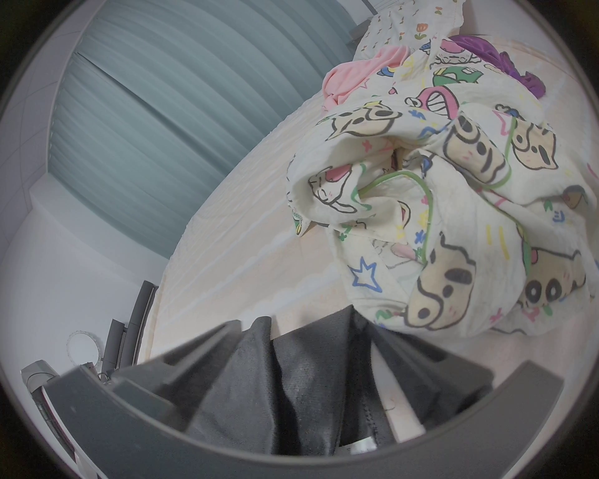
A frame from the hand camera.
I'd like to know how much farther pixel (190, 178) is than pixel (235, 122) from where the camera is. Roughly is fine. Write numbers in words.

Twenty-seven centimetres

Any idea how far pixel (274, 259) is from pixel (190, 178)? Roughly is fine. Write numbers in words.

One hundred sixty-two centimetres

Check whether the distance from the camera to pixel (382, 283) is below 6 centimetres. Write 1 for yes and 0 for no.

0

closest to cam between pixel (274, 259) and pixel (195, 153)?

Pixel (274, 259)

